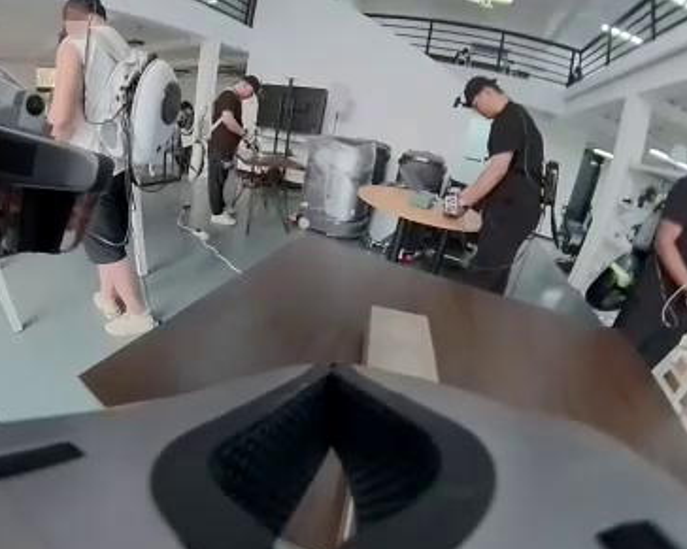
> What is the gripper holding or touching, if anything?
The gripper doesn't appear to be holding anything.
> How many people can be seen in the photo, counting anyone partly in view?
Four people can be seen.
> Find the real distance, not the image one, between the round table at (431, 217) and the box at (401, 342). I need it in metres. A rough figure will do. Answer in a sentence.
The distance from the round table at (431, 217) to the box at (401, 342) is 1.3 meters.
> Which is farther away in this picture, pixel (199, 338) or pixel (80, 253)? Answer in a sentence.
Looking at pixel (199, 338) and pixel (80, 253), the one further back is pixel (80, 253).
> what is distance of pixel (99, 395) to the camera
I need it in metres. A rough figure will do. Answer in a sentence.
The camera sees pixel (99, 395) at a depth of 0.3 meters.
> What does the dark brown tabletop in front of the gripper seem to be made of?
It seems to be made of wood or a wood-look laminate.
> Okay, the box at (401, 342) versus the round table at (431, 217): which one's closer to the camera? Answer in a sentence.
Between the box at (401, 342) and the round table at (431, 217), the one more in the foreground is the box.
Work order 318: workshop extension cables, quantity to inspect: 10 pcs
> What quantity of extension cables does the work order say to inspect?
10 pcs
